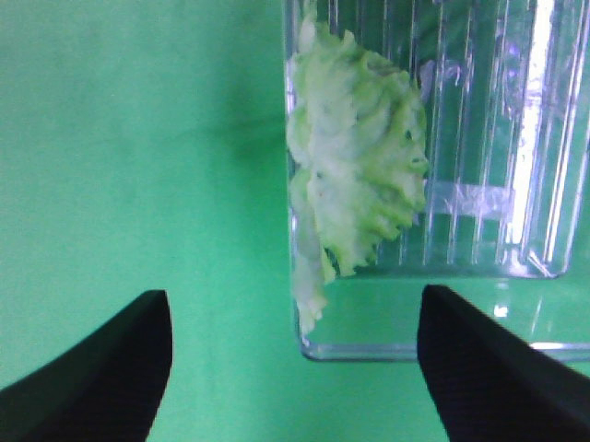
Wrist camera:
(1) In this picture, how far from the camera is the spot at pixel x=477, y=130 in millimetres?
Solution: About 197 millimeters.
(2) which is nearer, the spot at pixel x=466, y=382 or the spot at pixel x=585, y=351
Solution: The spot at pixel x=466, y=382.
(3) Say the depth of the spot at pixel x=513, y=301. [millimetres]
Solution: About 223 millimeters.
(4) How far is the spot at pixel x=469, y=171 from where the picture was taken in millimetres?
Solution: About 202 millimeters.
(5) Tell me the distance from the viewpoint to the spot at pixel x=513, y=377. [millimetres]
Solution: About 77 millimeters.
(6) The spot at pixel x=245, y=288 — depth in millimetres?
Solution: About 224 millimeters.
